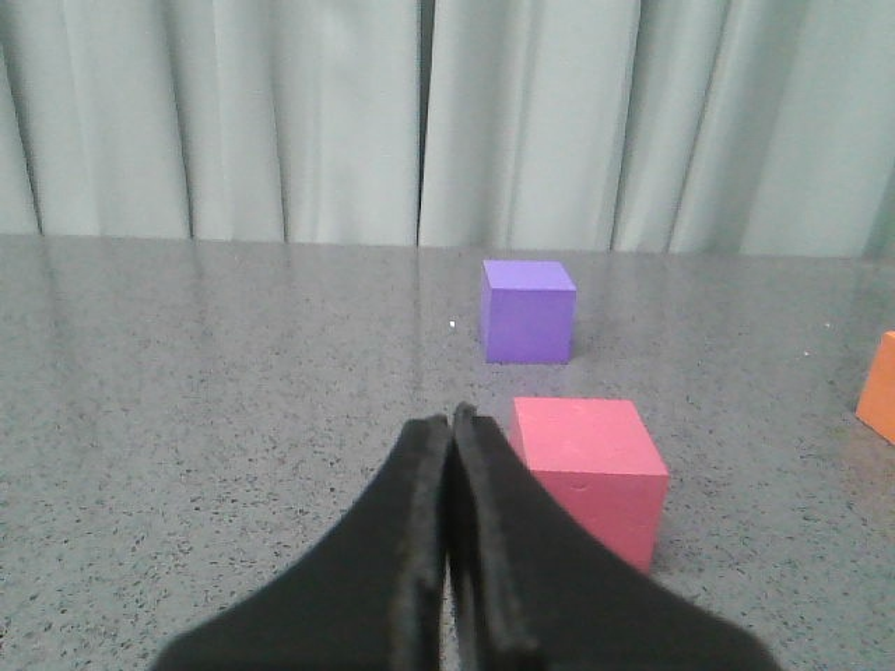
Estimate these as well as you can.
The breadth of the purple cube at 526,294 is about 6.6cm.
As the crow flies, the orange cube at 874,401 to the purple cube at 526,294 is 22.9cm.
